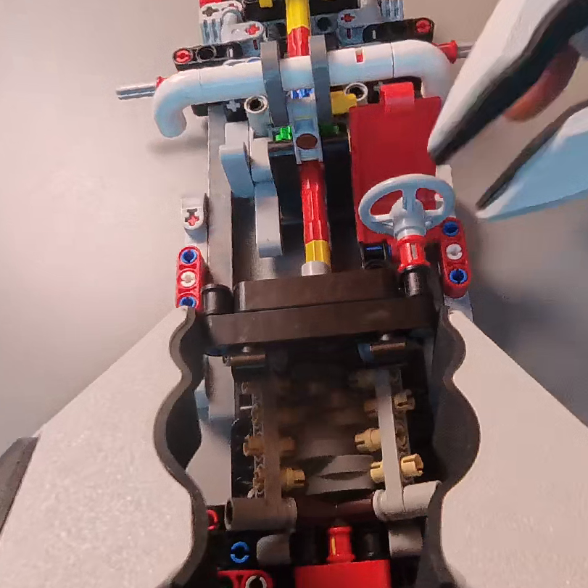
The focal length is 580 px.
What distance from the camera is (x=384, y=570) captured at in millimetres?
125

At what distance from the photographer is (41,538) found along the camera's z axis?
73mm

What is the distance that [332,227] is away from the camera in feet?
0.627

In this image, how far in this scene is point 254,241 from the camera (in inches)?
7.87

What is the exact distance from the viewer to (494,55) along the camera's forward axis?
129mm

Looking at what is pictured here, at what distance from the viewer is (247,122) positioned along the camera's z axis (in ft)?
0.645

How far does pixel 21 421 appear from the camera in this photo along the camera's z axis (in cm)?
18.7

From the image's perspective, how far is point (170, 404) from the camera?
0.099 meters

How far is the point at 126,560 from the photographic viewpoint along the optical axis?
0.229 feet
